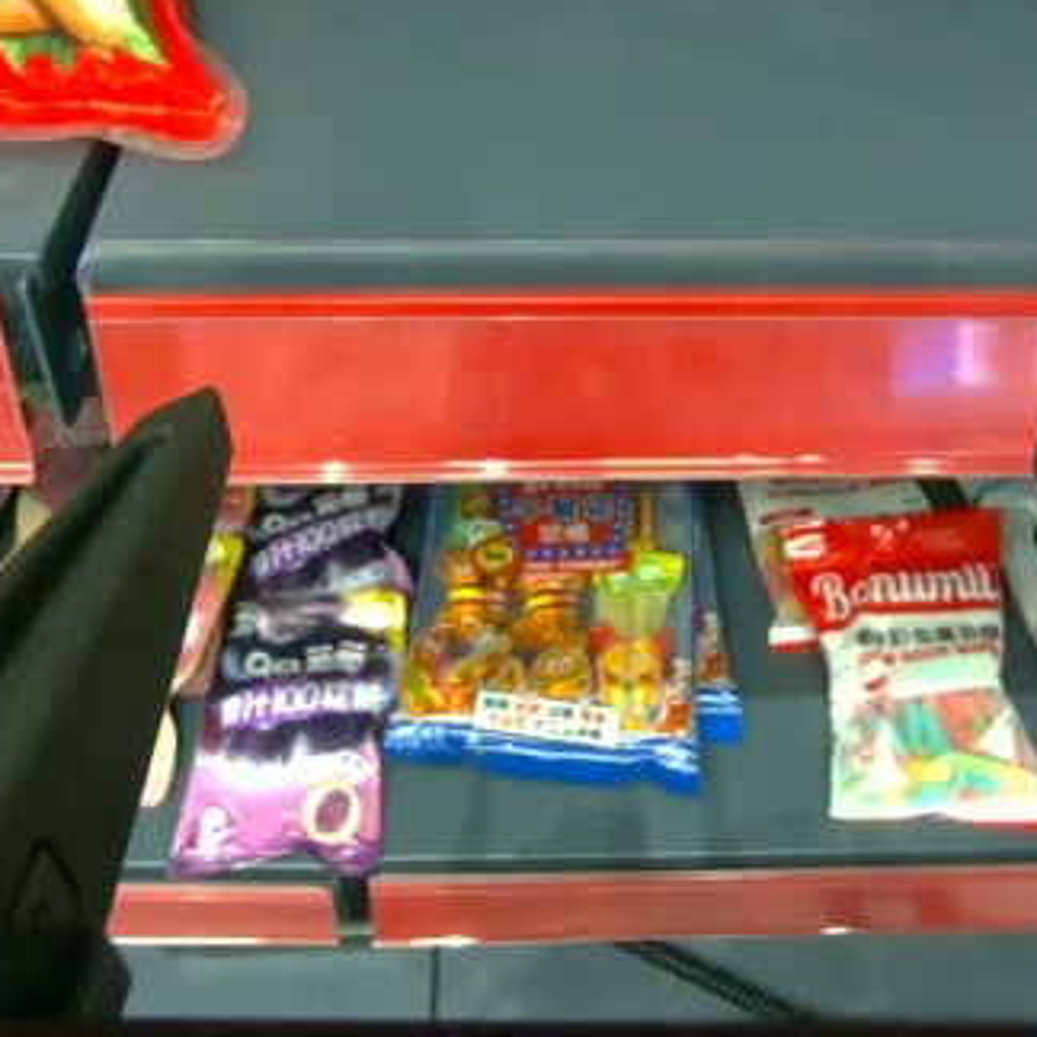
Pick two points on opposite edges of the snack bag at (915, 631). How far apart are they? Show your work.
Physical size ≈ 16.7 cm
Endpoints: (895, 516), (947, 815)
Size in the image = √((947 - 895)² + (815 - 516)²) = 303 px
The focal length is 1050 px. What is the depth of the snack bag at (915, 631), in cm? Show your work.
Depth = focal length · physical size / size in the image = 1050 · 16.7 / 303 = 57.9 cm
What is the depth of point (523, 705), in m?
0.531
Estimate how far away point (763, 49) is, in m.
0.249
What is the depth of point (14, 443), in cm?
21.4
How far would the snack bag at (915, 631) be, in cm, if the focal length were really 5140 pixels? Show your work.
Depth = focal length · physical size / size in the image = 5140 · 16.7 / 303 = 283.3 cm
